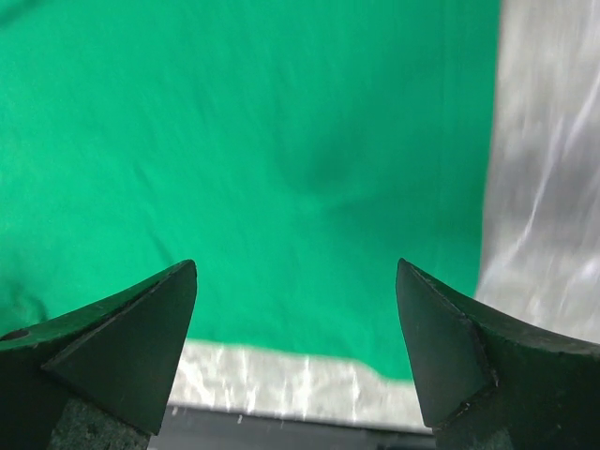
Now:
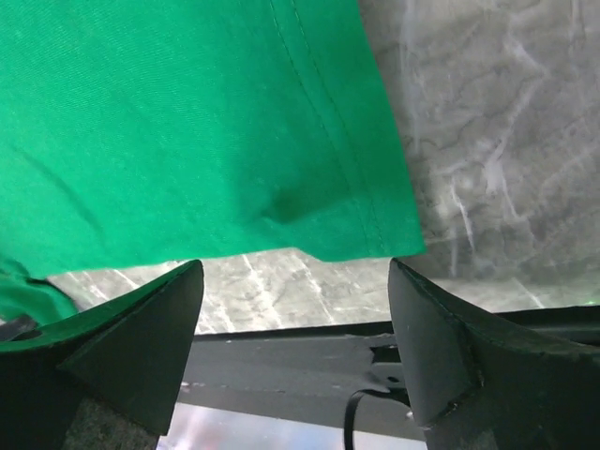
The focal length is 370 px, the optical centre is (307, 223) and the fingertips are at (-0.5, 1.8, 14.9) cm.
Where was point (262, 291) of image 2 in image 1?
[305, 385]
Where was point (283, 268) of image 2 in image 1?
[336, 373]
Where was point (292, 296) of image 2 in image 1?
[330, 394]
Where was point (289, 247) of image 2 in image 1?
[350, 358]
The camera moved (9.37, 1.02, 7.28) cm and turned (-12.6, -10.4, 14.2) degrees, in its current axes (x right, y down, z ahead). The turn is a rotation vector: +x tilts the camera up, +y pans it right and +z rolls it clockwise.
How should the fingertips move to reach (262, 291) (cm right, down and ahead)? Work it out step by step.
In image 1: (305, 385)
Lens distortion: small
With the camera's turn undone = (305, 385) rotated by (12.6, 10.4, -14.2) degrees = (399, 286)
Shift in x = 399 - 262 = 137 px
Pixels from centre = 399 - 307 = 92 px
Depth = (focal length * move right - pixels from centre * move ahead) / shift = (370 * 9.37 - 92 * 7.28) / 137 = (3466.9 - 669.76) / 137 = 2797.14 / 137 = 20.4 cm
Right of the camera = (x - centre x) * depth / focal length = (262 - 307) * 20.4 / 370 = -2.5 cm
Down from the camera = (y - centre y) * depth / focal length = (291 - 223) * 20.4 / 370 = 3.7 cm
From the fingertips = (right, down, depth) - fingertips = (-2.5, 3.7, 20.4) - (-0.5, 1.8, 14.9) = (-2.0, 1.9, 5.5) cm
If I closed now, would that point be between the fingertips? no
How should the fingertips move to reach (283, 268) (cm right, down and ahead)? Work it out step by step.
In image 1: (336, 373)
Lens distortion: small
With the camera's turn undone = (336, 373) rotated by (12.6, 10.4, -14.2) degrees = (427, 270)
Shift in x = 427 - 283 = 144 px
Pixels from centre = 427 - 307 = 120 px
Depth = (focal length * move right - pixels from centre * move ahead) / shift = (370 * 9.37 - 120 * 7.28) / 144 = (3466.9 - 873.6) / 144 = 2593.3 / 144 = 18.0 cm
Right of the camera = (x - centre x) * depth / focal length = (283 - 307) * 18.0 / 370 = -1.2 cm
Down from the camera = (y - centre y) * depth / focal length = (268 - 223) * 18.0 / 370 = 2.2 cm
From the fingertips = (right, down, depth) - fingertips = (-1.2, 2.2, 18.0) - (-0.5, 1.8, 14.9) = (-0.7, 0.4, 3.1) cm
If I closed now, would that point be between the fingertips? no
